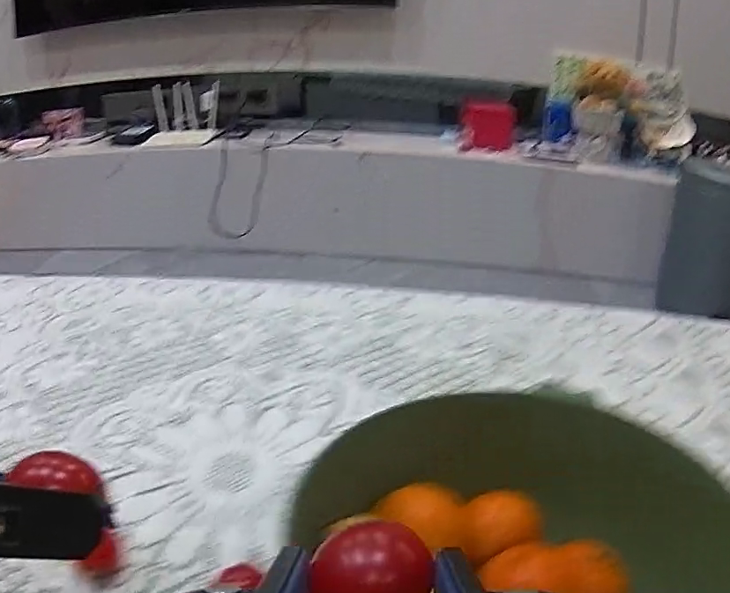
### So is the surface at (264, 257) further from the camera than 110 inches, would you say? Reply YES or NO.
NO

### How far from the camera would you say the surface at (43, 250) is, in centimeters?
192.9 centimeters

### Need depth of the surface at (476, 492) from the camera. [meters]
0.312 meters

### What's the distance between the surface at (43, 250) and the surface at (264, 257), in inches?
29.4 inches

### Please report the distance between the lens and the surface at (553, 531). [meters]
0.312 meters

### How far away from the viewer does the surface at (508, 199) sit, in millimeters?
1724 millimeters

